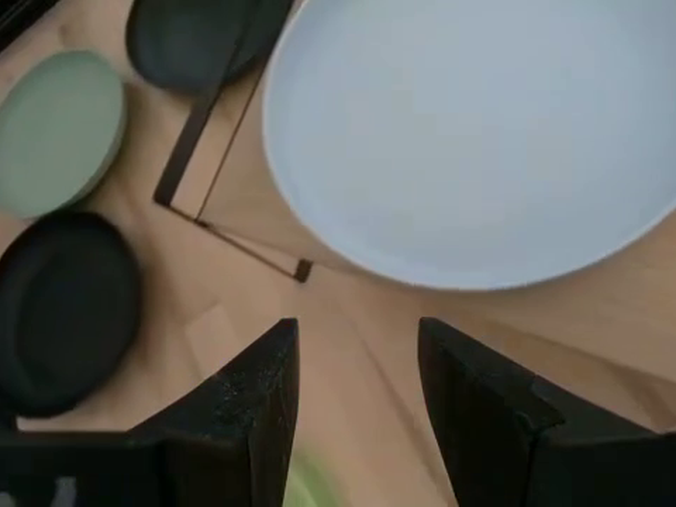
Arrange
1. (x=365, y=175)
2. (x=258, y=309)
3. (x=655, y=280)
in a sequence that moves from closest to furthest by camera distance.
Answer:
(x=655, y=280) < (x=365, y=175) < (x=258, y=309)

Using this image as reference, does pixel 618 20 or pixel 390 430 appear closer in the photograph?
pixel 618 20

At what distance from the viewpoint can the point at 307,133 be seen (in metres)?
0.215

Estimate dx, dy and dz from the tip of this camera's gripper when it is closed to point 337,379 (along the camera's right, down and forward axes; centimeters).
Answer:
(-0.8, 7.5, 23.2)

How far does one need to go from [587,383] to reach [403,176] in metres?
0.197

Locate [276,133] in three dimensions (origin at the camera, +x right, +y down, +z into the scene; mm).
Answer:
(-28, -56, 212)

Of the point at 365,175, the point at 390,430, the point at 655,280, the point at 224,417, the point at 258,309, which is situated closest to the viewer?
the point at 224,417

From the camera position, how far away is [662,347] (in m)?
0.165

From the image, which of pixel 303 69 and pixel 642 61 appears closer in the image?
pixel 642 61

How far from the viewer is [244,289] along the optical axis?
385 millimetres

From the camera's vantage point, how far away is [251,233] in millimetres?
230

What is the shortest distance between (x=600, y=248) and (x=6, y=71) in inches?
28.12

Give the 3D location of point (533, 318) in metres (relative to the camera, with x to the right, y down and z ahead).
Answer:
(0.076, 0.026, 0.182)

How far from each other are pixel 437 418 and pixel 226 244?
0.333 m

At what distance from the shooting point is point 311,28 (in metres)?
0.220

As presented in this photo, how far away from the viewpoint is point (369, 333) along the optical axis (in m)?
0.344

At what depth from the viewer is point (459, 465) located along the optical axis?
8.5 centimetres

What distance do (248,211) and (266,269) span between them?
0.511 feet

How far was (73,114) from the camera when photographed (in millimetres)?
497

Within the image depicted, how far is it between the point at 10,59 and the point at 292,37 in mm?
570

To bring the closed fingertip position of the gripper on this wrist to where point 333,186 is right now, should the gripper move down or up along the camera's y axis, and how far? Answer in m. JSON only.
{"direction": "up", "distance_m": 0.049}

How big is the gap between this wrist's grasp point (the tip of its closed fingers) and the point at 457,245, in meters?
0.090

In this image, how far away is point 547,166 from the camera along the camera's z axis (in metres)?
0.183

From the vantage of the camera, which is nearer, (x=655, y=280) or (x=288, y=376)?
(x=288, y=376)

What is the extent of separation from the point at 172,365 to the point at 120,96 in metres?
0.284

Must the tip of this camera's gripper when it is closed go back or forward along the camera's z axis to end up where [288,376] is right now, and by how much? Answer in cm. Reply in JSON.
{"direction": "back", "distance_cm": 3.0}

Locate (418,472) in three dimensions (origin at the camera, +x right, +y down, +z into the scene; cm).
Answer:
(5.4, 14.7, 30.8)
